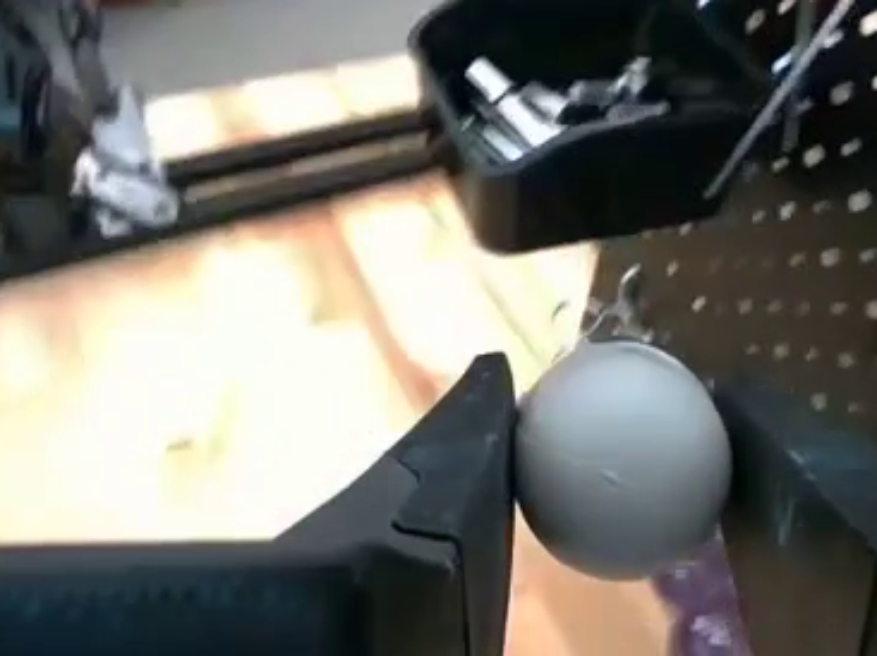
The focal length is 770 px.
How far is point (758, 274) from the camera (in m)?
0.294
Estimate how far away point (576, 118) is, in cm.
29.1
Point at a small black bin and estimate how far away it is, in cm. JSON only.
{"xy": [578, 130], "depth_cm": 23.2}
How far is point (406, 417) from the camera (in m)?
0.475
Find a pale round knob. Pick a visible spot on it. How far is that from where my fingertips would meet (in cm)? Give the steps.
Where the fingertips would meet: pixel (619, 385), depth ≈ 10.9 cm
Pale round knob: pixel (619, 458), depth ≈ 8.4 cm
Ahead = object depth - fingertip depth = 8.4 - 10.9 = -2.5 cm
Right of the fingertips ≈ -0.2 cm
Down from the fingertips ≈ 0.4 cm
Total distance = √(ahead² + right² + down²) = √((-2.5)² + (-0.2)² + 0.4²) = 2.5 cm
